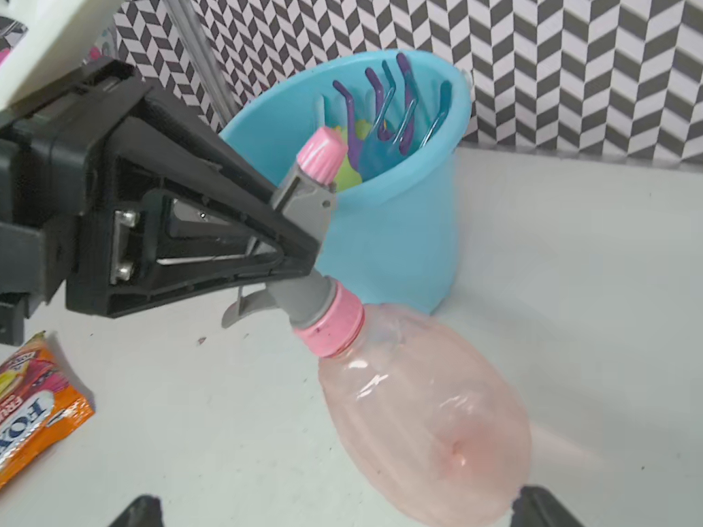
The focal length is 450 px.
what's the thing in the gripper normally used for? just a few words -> spraying liquid
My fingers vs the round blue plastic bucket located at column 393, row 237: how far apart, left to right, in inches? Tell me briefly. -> For the round blue plastic bucket located at column 393, row 237: 2.3 inches right.
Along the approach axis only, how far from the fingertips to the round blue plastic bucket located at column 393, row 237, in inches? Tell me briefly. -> 9.8 inches or so.
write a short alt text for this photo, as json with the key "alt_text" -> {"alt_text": "a black gripper holding a pink spray bottle over a white surface, with a blue container and an orange packet nearby"}
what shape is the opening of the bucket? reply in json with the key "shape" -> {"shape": "round"}
